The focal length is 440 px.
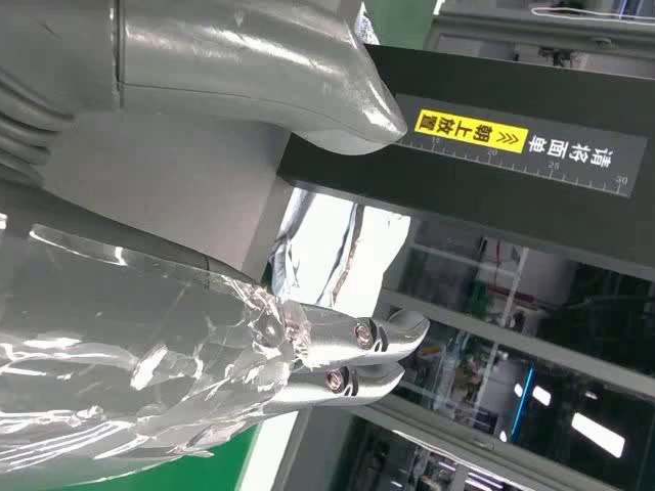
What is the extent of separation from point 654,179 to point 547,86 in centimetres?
11.0

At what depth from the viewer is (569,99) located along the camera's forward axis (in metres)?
0.354

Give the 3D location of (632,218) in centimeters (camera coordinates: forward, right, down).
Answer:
(32.2, 22.6, -2.0)

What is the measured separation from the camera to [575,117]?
350 mm

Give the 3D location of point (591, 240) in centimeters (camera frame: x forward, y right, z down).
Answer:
(32.8, 19.8, -0.3)

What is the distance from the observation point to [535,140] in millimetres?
356

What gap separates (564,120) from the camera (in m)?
0.352

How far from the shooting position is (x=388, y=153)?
0.396 metres

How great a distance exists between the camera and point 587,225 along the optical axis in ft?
1.085

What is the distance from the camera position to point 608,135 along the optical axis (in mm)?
339

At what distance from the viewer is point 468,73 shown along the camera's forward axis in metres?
0.386

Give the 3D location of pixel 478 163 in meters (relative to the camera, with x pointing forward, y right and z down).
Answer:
(0.368, 0.127, -0.069)

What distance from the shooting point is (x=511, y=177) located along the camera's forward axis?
357 mm
